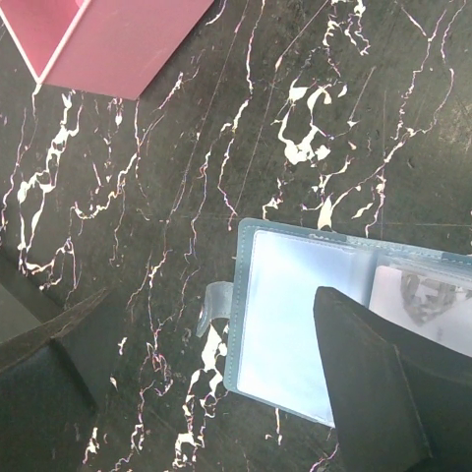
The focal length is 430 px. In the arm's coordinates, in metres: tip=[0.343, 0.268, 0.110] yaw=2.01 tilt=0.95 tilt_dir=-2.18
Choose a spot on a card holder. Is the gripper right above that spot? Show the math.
Card holder: at (296, 260)
Where the gripper would land: (306, 265)
Gap right in the image ≈ -0.004 m
Gap up in the image ≈ 0.003 m
Image right, in the arm's axes = (cos(yaw), sin(yaw)) = (cos(2.01), sin(2.01)) = (-0.425, 0.905)
Image up, in the arm's axes = (-sin(yaw), cos(yaw)) = (-0.905, -0.425)
Move = gap right * image right + gap up * image up = -0.004 * (-0.425, 0.905) + 0.003 * (-0.905, -0.425) = (-0.001, -0.005) m
New position = tip + move = (0.343, 0.268) + (-0.001, -0.005) = (0.342, 0.263) m
Length of the move = sqrt((-0.001)^2 + (-0.005)^2) = 0.005 m
Lined up (within 0.02 m)? 0.005 < 0.02, so yes
